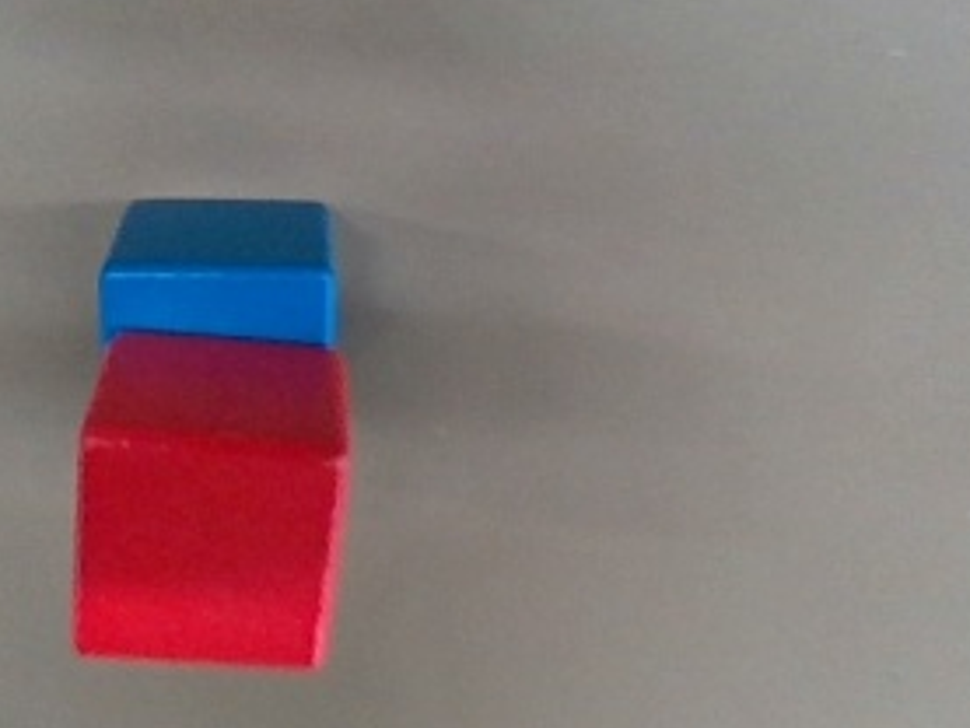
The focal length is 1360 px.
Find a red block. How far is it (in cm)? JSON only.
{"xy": [215, 449], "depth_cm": 24.8}
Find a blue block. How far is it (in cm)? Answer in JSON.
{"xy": [197, 264], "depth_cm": 29.3}
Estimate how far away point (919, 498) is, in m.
0.367
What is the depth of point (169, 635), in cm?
26.0
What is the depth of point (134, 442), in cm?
24.7
